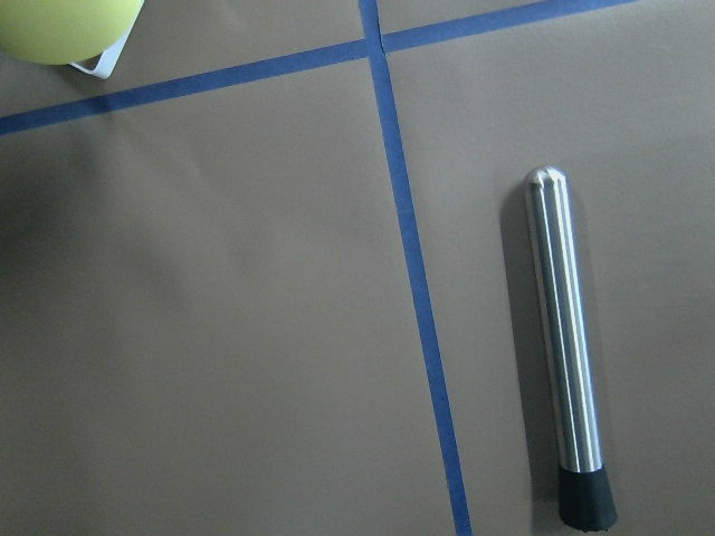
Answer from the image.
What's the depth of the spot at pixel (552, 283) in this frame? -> Estimated at 288 millimetres.
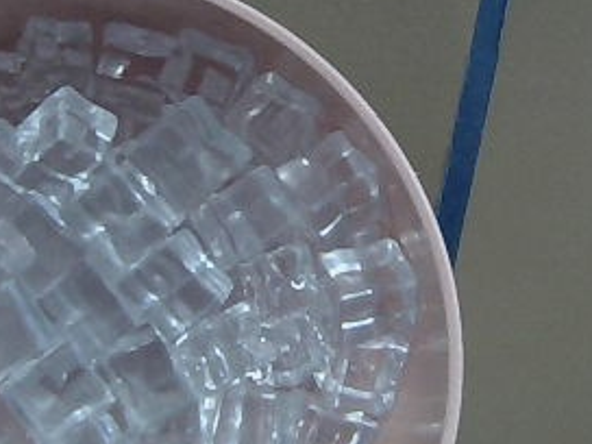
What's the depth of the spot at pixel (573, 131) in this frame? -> Estimated at 330 millimetres.
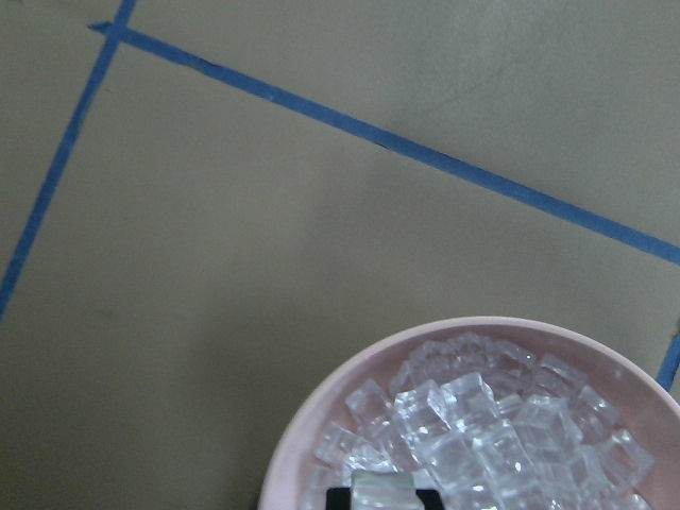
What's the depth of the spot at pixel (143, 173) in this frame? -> Estimated at 321 millimetres.
